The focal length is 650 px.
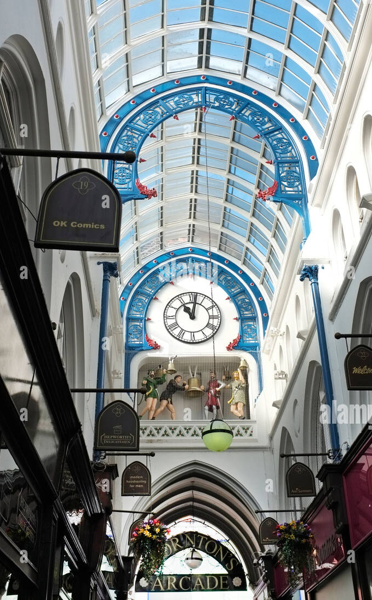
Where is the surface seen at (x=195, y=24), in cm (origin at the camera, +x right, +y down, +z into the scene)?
(24, -677, 1592)

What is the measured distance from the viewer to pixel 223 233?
23.2m

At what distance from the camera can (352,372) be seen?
8.31m

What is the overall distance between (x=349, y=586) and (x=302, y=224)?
25.8 ft

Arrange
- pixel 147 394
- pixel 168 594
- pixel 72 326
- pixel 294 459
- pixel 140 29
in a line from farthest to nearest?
pixel 168 594, pixel 147 394, pixel 294 459, pixel 140 29, pixel 72 326

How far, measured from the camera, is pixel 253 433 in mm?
20876

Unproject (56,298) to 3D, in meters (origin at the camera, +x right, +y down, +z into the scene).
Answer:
(-1.81, -0.02, 9.02)

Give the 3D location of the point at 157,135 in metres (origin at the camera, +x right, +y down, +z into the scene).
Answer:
(-0.82, -4.79, 18.88)

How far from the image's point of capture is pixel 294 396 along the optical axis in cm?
1682

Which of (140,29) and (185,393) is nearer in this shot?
(140,29)

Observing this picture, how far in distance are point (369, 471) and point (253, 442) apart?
11938mm

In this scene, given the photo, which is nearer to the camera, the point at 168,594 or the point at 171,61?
the point at 171,61

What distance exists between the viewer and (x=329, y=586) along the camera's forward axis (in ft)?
38.3

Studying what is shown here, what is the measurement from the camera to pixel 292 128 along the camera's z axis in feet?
52.1

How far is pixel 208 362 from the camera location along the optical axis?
23018 mm

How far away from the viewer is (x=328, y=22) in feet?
41.3

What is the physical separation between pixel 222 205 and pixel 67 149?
12812mm

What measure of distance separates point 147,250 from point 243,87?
320 inches

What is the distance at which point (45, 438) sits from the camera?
6.61m

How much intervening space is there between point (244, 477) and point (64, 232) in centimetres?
1672

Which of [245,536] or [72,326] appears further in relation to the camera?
[245,536]

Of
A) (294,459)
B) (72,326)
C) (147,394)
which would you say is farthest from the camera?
(147,394)

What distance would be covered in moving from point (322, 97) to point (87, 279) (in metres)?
6.75
